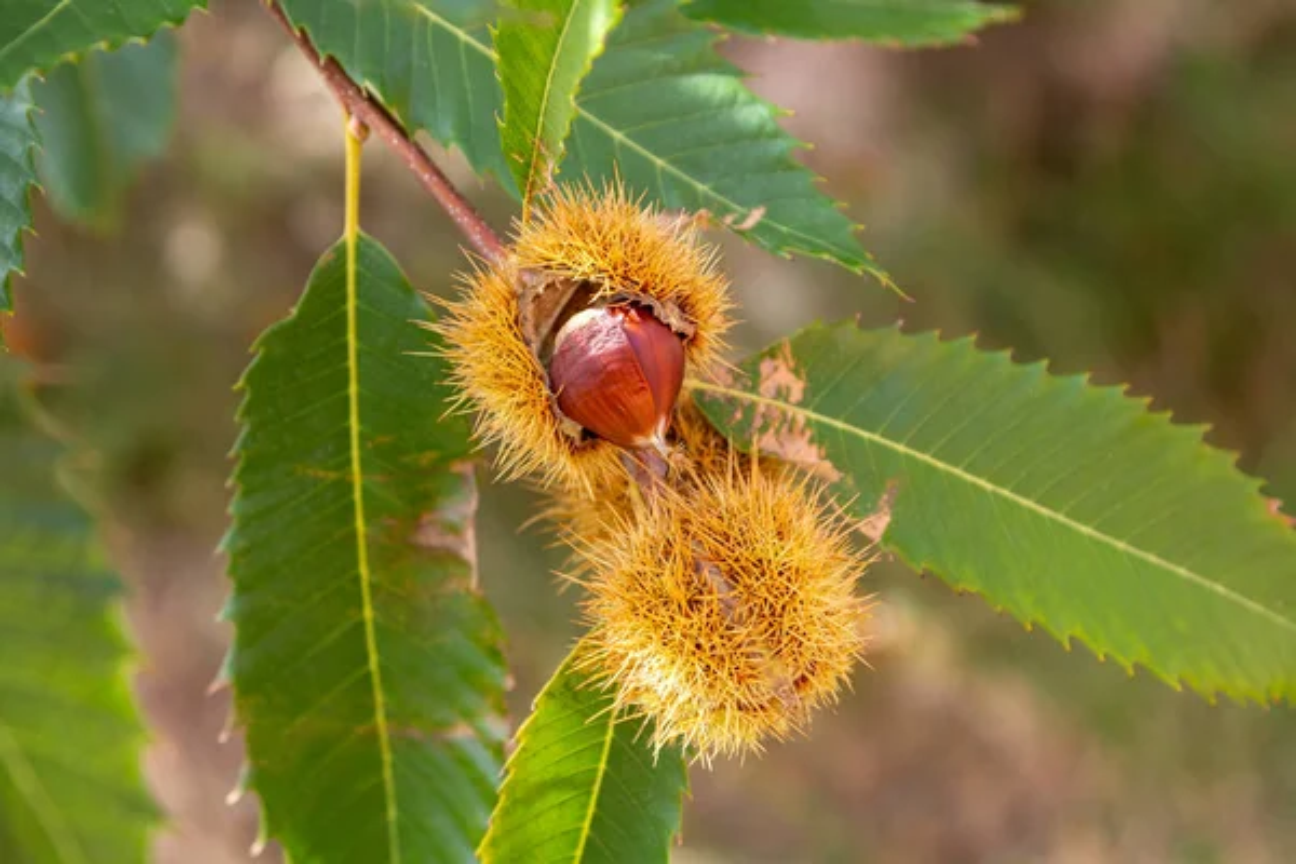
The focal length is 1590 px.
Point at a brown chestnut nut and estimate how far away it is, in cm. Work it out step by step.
Pixel: (618, 374)
Edge pixels: (582, 312), (662, 448)
Size in the image = √((662 - 582)² + (448 - 312)²) = 158 px
Actual size ≈ 2.6 cm
Distance from the camera = focal length · actual size / size in the image = 1590 · 2.6 / 158 = 26.2 cm
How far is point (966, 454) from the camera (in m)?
0.291
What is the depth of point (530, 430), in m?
0.266
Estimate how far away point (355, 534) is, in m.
0.293
